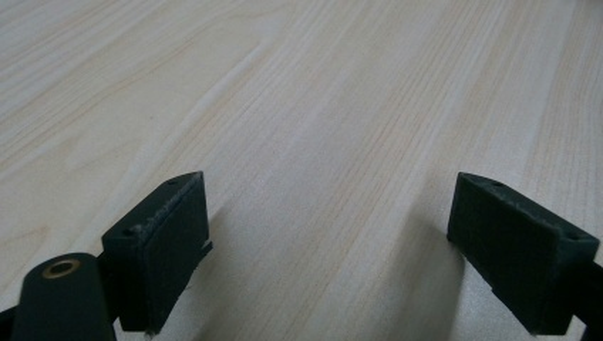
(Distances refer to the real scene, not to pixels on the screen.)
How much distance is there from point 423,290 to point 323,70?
9.7cm

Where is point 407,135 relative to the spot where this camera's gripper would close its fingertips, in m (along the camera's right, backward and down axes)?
(0.032, -0.008, -0.021)

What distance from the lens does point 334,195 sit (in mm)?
110

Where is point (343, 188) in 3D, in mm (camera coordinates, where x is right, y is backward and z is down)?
(15, -111, 6)

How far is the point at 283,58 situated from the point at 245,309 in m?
0.10

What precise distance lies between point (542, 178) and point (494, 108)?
0.03 meters

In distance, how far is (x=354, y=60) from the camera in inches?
5.56

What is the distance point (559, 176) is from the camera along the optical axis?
11.3cm

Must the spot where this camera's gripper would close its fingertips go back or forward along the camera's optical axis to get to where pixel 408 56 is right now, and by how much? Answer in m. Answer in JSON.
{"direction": "forward", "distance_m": 0.029}

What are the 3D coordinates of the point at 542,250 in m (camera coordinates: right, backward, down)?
(0.049, -0.062, 0.016)

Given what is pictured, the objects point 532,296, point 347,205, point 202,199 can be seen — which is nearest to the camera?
point 532,296

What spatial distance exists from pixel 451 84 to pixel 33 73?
0.609 ft

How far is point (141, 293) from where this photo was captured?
0.201ft

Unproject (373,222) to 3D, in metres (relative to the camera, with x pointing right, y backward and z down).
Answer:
(0.024, -0.105, 0.018)

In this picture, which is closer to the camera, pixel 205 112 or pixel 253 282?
pixel 253 282

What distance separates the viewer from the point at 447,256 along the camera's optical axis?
10.0cm

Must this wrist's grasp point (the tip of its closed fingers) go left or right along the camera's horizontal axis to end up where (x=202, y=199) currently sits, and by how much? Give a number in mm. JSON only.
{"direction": "left", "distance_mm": 37}

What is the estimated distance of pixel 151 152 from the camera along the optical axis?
0.12 metres

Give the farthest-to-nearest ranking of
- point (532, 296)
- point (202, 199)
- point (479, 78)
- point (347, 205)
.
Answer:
point (479, 78) → point (347, 205) → point (202, 199) → point (532, 296)

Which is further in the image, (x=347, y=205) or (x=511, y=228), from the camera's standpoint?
(x=347, y=205)

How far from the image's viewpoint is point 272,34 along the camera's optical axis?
0.490 feet

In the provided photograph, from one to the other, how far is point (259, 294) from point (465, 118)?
0.10 meters

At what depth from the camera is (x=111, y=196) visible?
0.11 m

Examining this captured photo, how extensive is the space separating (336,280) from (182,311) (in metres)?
0.05

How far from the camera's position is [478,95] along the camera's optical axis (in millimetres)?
131

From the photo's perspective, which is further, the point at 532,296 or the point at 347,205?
the point at 347,205

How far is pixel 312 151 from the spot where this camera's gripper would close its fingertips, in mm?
16
